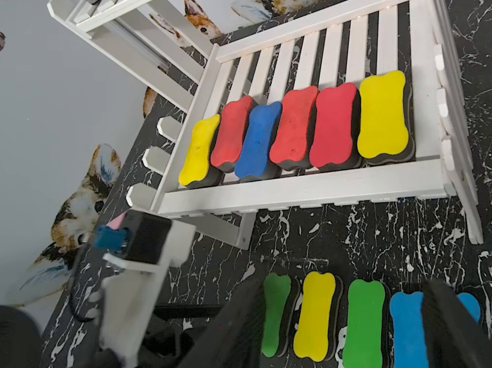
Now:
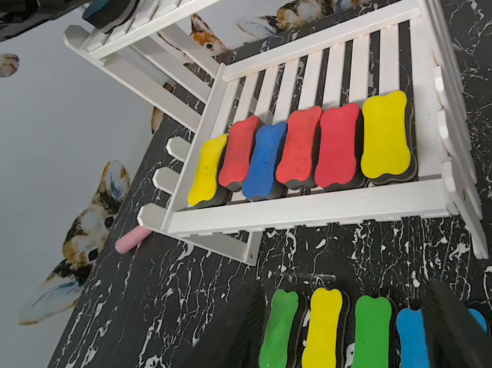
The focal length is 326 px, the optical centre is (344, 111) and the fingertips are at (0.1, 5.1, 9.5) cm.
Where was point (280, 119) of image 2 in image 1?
[274, 99]
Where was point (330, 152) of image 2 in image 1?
[326, 132]
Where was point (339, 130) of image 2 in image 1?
[335, 110]
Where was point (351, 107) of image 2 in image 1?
[347, 87]
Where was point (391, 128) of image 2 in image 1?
[389, 108]
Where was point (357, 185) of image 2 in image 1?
[353, 166]
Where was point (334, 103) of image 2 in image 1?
[330, 84]
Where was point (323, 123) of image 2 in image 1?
[319, 103]
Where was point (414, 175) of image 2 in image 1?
[411, 155]
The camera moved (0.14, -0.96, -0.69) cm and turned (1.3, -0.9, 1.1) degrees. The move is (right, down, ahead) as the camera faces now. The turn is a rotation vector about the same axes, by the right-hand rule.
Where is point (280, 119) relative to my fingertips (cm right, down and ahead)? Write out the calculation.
Same point in image 1: (274, 99)
Lens distortion: small, but non-square pixels can throw off triangulation
Depth ≈ 35.0 cm
Right of the camera = (x - centre x) × depth / focal length = (280 - 344) × 35.0 / 326 = -6.9 cm
Down from the camera = (y - centre y) × depth / focal length = (119 - 111) × 35.0 / 326 = 0.9 cm
From the fingertips = (right, down, depth) - fingertips = (-6.9, 0.9, 35.0) - (0.1, 5.1, 9.5) = (-7.0, -4.2, 25.5) cm
If I closed now, would that point be between the fingertips? no
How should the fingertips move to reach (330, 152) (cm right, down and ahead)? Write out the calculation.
Same point in image 1: (326, 132)
Lens distortion: small, but non-square pixels can throw off triangulation
Depth ≈ 26.7 cm
Right of the camera ≈ -1.1 cm
Down from the camera ≈ 3.1 cm
From the fingertips = (right, down, depth) - fingertips = (-1.1, 3.1, 26.7) - (0.1, 5.1, 9.5) = (-1.2, -2.0, 17.2) cm
If I closed now, would that point be between the fingertips? no
